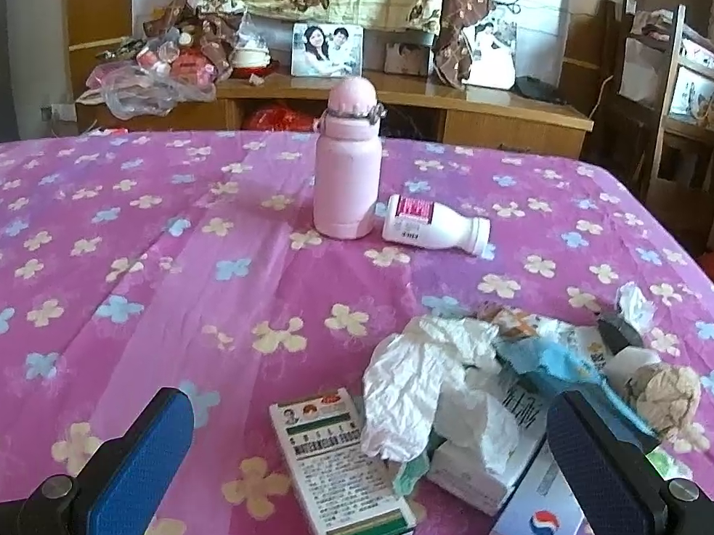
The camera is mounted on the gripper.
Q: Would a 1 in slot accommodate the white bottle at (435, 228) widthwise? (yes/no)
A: no
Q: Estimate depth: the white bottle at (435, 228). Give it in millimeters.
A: About 452 mm.
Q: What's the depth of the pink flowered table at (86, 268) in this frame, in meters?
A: The depth is 0.405 m.
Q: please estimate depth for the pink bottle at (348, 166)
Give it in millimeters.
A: Somewhere near 436 mm.
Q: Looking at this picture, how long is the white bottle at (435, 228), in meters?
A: Around 0.113 m long.
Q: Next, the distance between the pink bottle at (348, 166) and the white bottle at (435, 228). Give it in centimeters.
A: Roughly 10.8 cm in a straight line.
